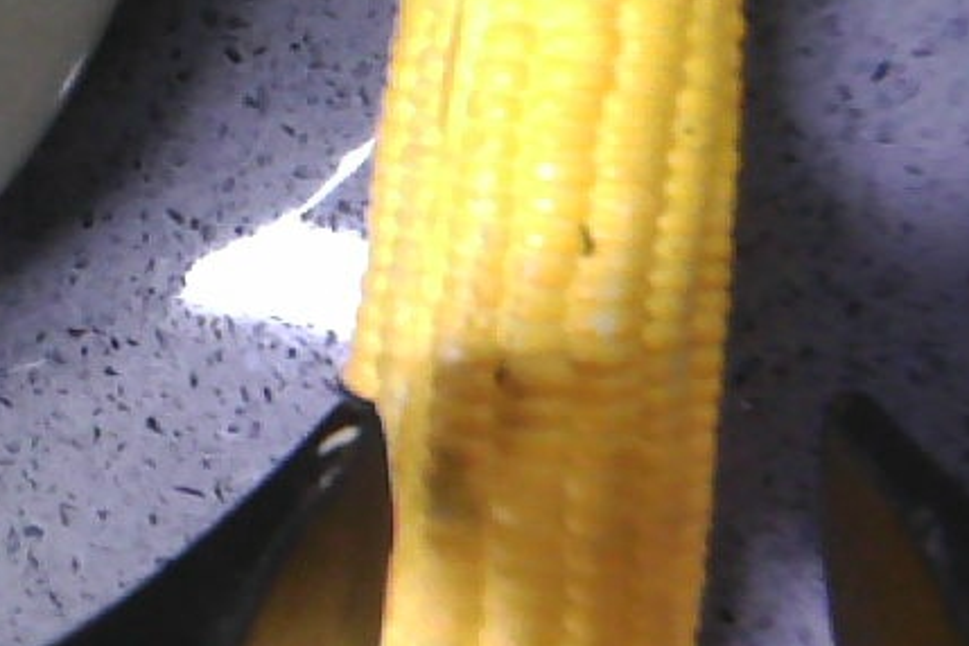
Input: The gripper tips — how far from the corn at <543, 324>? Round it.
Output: 2 cm
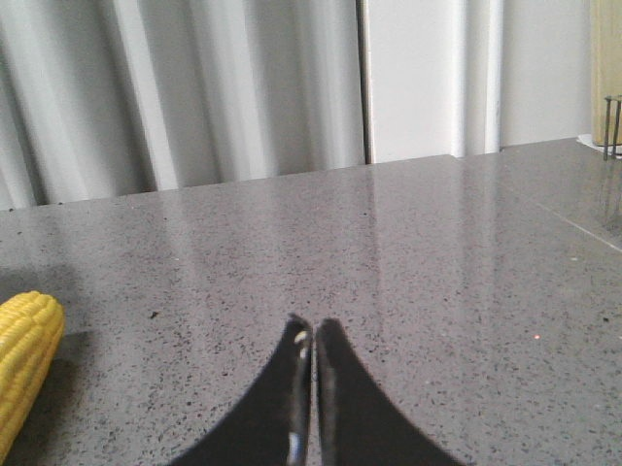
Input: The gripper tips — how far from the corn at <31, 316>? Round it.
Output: 22 cm
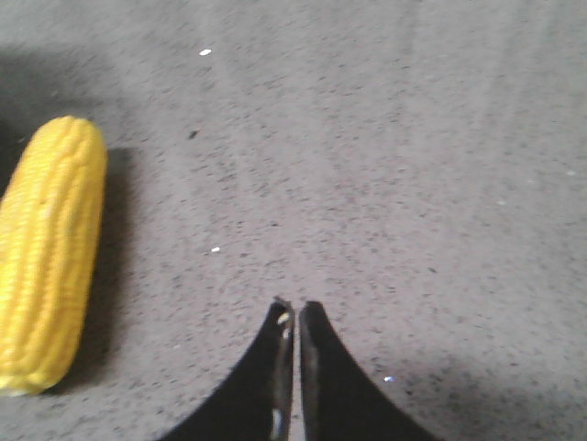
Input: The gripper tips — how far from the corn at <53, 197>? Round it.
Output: 17 cm
